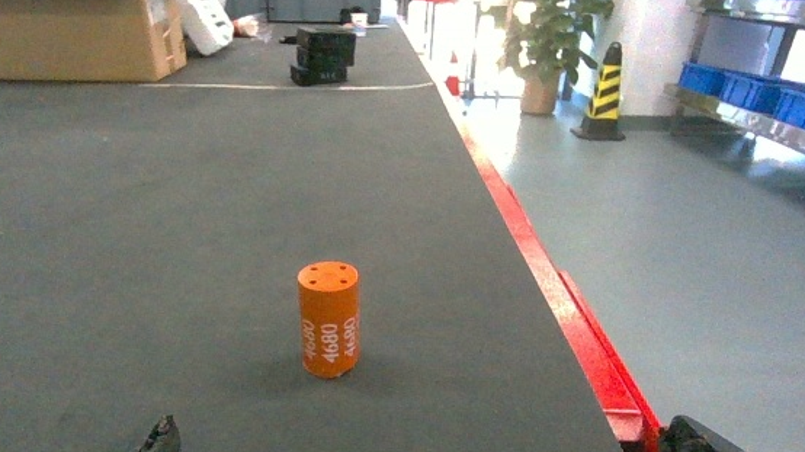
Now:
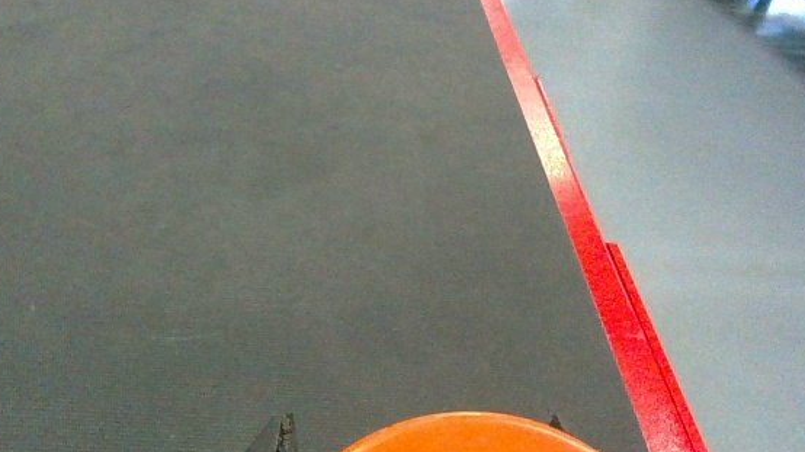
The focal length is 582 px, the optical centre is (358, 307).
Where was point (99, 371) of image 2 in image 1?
[213, 342]
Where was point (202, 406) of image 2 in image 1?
[279, 355]
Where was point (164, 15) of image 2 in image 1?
[238, 170]
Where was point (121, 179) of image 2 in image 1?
[217, 254]
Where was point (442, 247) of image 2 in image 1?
[437, 277]
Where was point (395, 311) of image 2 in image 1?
[404, 309]
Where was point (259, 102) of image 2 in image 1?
[306, 211]
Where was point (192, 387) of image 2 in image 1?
[272, 347]
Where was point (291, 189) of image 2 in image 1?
[331, 254]
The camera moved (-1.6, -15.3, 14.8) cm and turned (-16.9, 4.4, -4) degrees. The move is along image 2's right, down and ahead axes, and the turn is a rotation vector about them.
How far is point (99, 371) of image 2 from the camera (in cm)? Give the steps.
Match in image 1: (213, 342)
Lens distortion: small
With the camera's turn undone = (213, 342) rotated by (16.9, -4.4, 4) degrees = (163, 154)
Parallax in y = 154 - 371 = -217 px
Pixels from centre = 154 - 307 = -153 px
Depth = (focal length * move down - pixels from centre * move ahead) / parallax = (582 * (-15.3) - (-153) * 14.8) / (-217) = (-8904.6 - (-2264.4)) / (-217) = -6640.2 / (-217) = 30.6 cm
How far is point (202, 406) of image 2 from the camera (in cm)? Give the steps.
Match in image 1: (279, 355)
Lens distortion: small
With the camera's turn undone = (279, 355) rotated by (16.9, -4.4, 4) degrees = (233, 173)
Parallax in y = 173 - 406 = -233 px
Pixels from centre = 173 - 307 = -134 px
Depth = (focal length * move down - pixels from centre * move ahead) / parallax = (582 * (-15.3) - (-134) * 14.8) / (-233) = (-8904.6 - (-1983.2)) / (-233) = -6921.4 / (-233) = 29.7 cm
